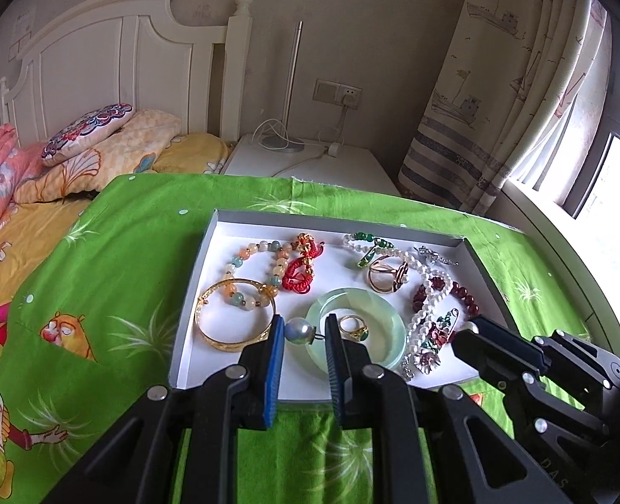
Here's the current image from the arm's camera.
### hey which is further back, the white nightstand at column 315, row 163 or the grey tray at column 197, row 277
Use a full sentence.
Comparing the white nightstand at column 315, row 163 with the grey tray at column 197, row 277, the object at greater depth is the white nightstand.

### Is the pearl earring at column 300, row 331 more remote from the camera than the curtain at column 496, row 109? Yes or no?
No

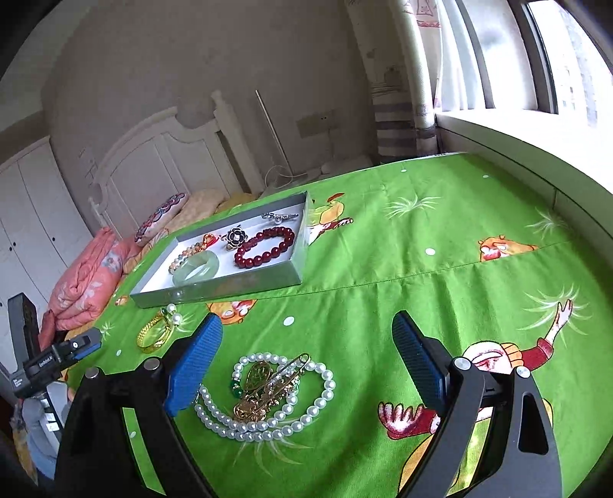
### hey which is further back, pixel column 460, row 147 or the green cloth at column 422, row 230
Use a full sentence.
Comparing pixel column 460, row 147 with the green cloth at column 422, row 230, the object at greater depth is pixel column 460, row 147.

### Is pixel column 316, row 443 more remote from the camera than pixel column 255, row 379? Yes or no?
No

